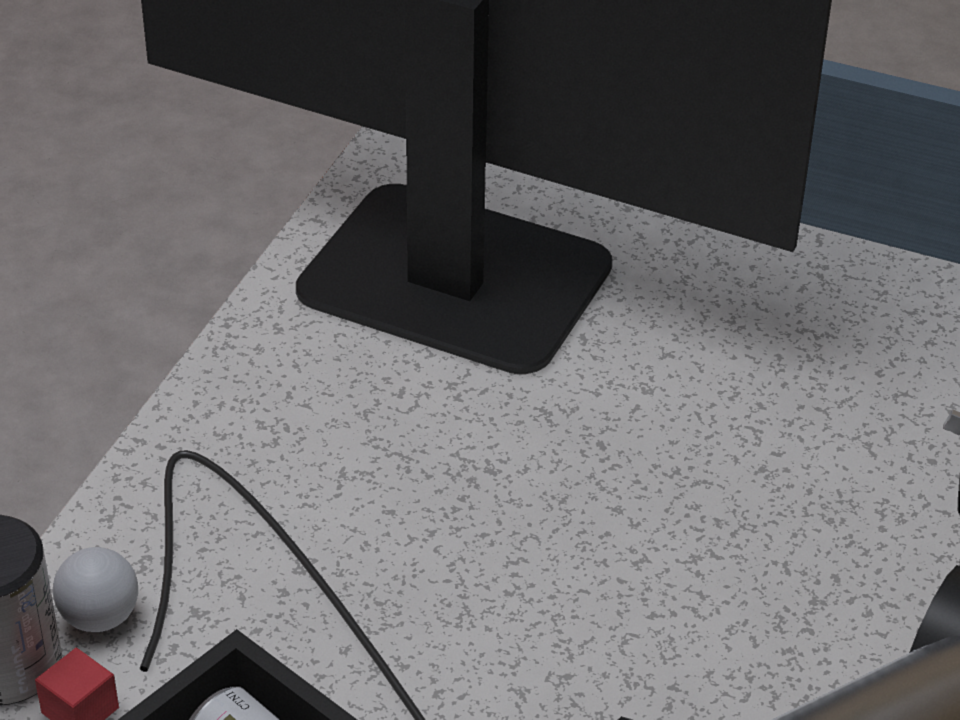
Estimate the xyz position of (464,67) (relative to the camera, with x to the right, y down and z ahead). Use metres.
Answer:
(-0.011, -0.211, 1.568)

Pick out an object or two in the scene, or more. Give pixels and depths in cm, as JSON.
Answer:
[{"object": "ball", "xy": [95, 589], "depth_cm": 142.8}, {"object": "monitor", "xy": [528, 106], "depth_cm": 159.9}]

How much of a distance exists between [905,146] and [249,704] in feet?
2.43

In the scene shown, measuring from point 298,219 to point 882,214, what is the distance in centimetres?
48.0

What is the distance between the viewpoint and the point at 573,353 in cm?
168.2

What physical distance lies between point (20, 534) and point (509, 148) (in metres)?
0.48

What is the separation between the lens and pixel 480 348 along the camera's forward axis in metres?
1.67

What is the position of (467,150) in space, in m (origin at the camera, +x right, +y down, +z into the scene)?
(-0.009, -0.156, 1.615)

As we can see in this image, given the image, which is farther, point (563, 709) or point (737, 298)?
point (737, 298)

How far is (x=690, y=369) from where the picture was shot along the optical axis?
1.67 m

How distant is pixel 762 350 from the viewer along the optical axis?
1.69 meters

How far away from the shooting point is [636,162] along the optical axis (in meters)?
1.59

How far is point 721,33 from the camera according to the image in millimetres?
1485

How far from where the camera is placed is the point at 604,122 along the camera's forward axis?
5.174 feet

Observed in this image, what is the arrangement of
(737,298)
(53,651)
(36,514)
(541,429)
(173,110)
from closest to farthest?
(53,651) → (541,429) → (737,298) → (36,514) → (173,110)

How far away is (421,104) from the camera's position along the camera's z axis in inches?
63.28

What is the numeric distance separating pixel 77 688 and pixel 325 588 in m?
0.19

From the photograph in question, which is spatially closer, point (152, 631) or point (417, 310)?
point (152, 631)
